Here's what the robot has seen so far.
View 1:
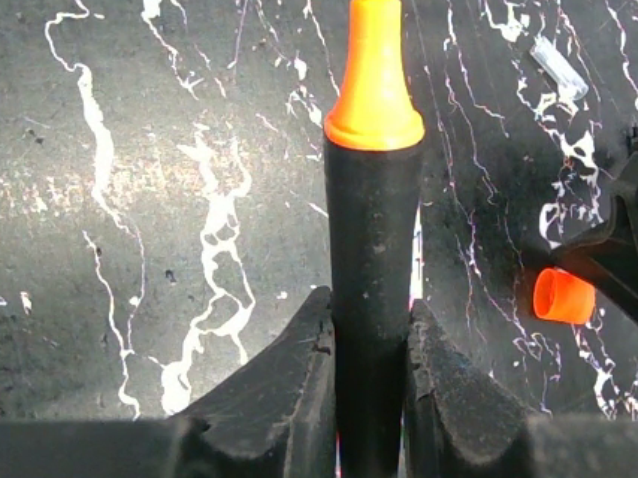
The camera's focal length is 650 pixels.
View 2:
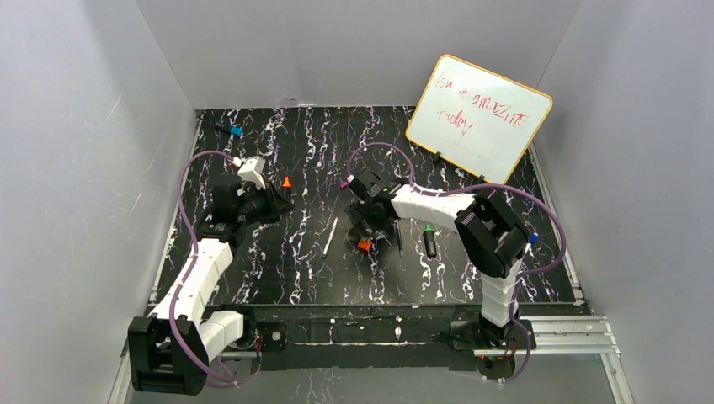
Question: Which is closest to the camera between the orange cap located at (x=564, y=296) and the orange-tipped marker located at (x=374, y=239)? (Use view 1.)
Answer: The orange-tipped marker.

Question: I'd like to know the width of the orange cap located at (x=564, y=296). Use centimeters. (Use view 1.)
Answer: 3.5 cm.

